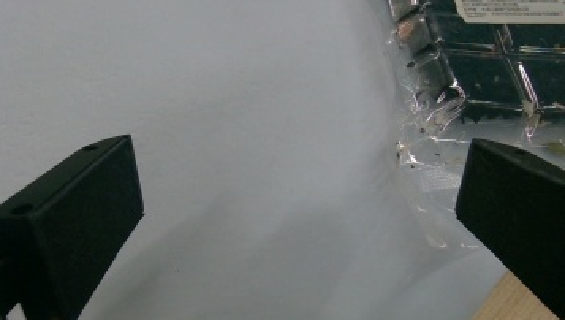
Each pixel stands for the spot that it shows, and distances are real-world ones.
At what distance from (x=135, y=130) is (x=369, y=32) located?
5.02 inches

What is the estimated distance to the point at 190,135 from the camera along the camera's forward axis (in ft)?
0.468

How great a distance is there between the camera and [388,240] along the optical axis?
0.130m

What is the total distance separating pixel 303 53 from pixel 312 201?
0.078 m

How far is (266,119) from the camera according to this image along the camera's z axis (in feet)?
0.491

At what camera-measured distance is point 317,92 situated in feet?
0.523

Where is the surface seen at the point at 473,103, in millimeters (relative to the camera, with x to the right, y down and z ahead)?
(78, -23, 142)

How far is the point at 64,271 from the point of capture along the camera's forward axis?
0.208 feet

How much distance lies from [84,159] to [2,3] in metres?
0.154

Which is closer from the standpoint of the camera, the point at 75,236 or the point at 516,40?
the point at 75,236

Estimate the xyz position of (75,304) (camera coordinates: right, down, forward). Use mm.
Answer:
(-41, 29, 67)

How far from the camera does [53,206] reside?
0.061 m

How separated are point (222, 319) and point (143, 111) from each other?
0.295ft

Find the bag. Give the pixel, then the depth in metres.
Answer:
(494, 46), 0.157 metres

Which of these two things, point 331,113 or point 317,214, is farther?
point 331,113

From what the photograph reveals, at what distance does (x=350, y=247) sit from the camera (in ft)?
0.416

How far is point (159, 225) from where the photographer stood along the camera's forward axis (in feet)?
0.406

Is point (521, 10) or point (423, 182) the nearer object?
point (423, 182)
